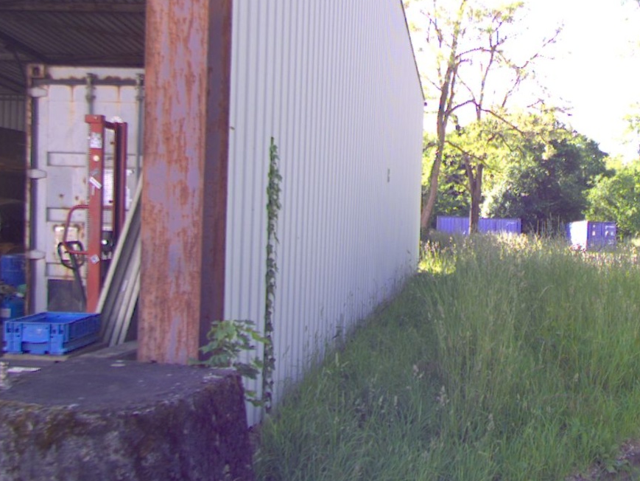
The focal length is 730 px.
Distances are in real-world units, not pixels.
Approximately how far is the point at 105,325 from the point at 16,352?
0.50 meters

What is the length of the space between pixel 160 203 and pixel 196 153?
37 cm

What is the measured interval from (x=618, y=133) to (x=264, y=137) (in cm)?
7426

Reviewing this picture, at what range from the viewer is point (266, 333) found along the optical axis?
15.5ft

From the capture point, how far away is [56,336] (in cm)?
367

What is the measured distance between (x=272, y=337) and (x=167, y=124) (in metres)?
1.82

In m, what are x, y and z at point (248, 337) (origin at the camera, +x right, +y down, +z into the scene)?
(-0.40, 0.55, 4.42)

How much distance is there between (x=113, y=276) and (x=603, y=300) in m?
4.80

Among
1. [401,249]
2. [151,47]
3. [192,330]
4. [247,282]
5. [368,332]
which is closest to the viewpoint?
[151,47]

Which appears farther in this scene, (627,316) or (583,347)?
(627,316)

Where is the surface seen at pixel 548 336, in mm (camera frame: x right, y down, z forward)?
(2119, 857, 6558)

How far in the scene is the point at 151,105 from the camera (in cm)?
360

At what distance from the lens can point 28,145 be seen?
22.7 feet

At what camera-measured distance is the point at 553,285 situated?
7.71 metres

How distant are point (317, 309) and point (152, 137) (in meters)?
2.92

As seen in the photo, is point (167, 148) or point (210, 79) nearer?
point (167, 148)

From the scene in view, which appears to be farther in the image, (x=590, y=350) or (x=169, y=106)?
(x=590, y=350)

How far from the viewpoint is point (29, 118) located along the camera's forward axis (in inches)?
273

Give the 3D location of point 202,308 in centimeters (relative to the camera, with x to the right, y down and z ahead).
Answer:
(-59, 34, 391)

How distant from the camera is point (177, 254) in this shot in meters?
3.60

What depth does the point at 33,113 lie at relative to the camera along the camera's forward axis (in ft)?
23.0

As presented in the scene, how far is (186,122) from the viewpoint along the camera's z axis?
11.7 ft

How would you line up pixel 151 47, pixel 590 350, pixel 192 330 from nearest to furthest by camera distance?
1. pixel 151 47
2. pixel 192 330
3. pixel 590 350
